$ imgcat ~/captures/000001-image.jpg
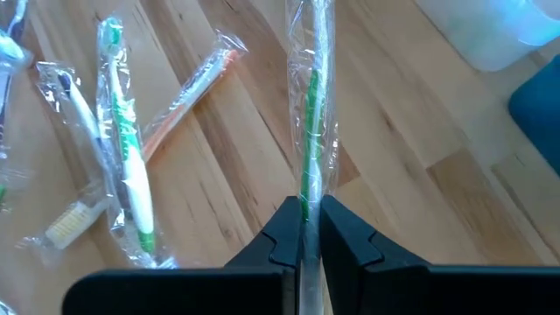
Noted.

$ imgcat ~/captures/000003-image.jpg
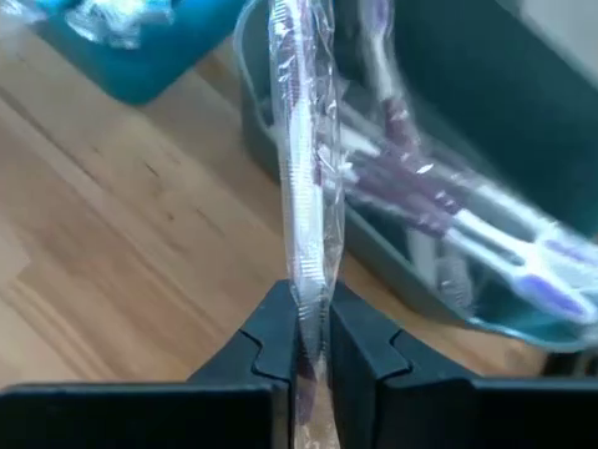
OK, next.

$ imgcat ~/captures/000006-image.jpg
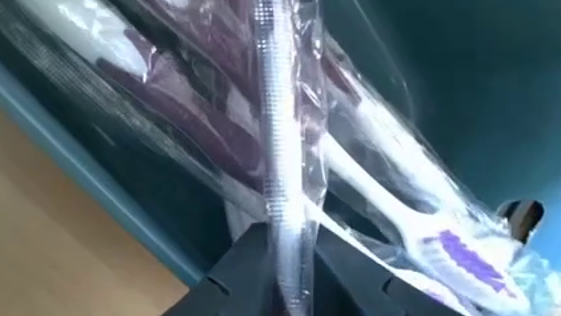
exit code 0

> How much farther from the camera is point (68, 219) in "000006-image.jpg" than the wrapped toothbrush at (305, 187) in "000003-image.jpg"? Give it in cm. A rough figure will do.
3
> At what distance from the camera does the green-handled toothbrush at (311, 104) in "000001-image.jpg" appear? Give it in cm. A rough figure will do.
10
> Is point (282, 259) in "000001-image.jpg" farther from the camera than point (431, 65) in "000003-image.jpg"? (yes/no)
No.
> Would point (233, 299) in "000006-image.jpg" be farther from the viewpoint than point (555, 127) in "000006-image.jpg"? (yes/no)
No.
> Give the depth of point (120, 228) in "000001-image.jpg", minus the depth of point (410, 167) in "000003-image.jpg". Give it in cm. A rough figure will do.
-4
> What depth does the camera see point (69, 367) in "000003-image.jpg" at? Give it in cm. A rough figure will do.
18
